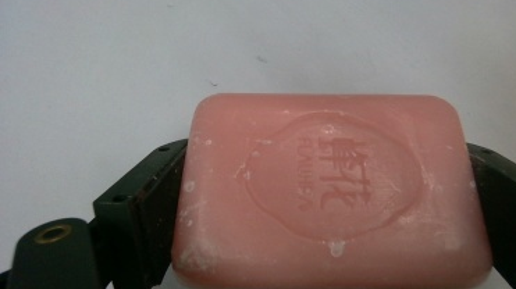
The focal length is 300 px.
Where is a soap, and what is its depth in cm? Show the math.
Location: (327, 188)
Endpoints: (181, 192), (476, 192)
Span in pixels = 476 − 181 = 295 px
Physical span ≈ 7.3 cm
Distance = focal length × physical span / span in pixels = 300 × 7.3 / 295 = 7.4 cm
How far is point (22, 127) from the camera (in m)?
0.11
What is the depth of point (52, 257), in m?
0.05
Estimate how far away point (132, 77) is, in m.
0.12
